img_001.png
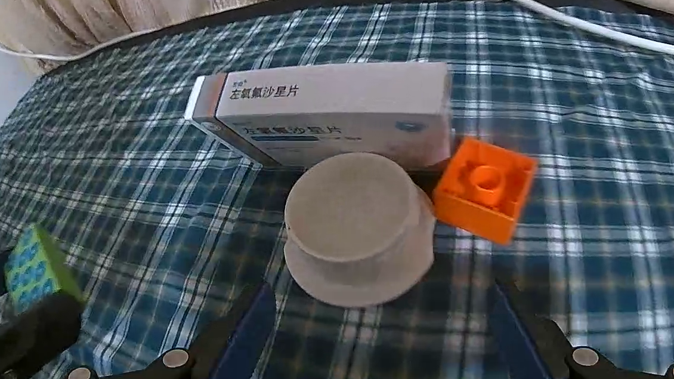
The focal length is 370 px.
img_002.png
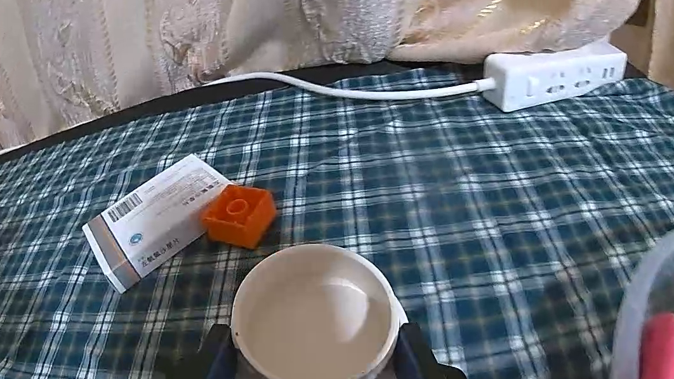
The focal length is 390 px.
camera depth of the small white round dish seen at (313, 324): 11.6 centimeters
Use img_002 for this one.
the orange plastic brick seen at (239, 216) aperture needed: 4.1 centimeters
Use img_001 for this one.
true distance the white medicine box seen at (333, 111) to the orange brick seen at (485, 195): 6.2 centimeters
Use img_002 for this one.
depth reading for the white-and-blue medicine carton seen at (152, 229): 22.8 centimeters
